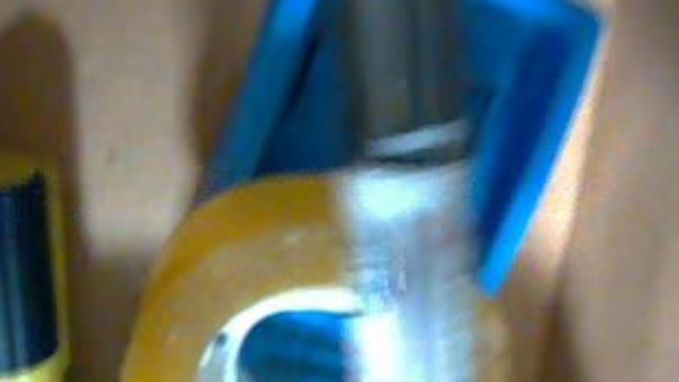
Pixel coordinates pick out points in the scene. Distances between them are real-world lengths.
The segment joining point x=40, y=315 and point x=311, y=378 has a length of 1.9 inches.
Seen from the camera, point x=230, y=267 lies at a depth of 3.7 inches.
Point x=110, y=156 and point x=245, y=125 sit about 1.1 inches from each other.
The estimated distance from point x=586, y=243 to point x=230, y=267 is 3.4 inches.
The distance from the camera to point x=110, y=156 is 5.2 inches.
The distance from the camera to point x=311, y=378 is 4.5 inches.
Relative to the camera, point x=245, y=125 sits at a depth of 4.7 inches.
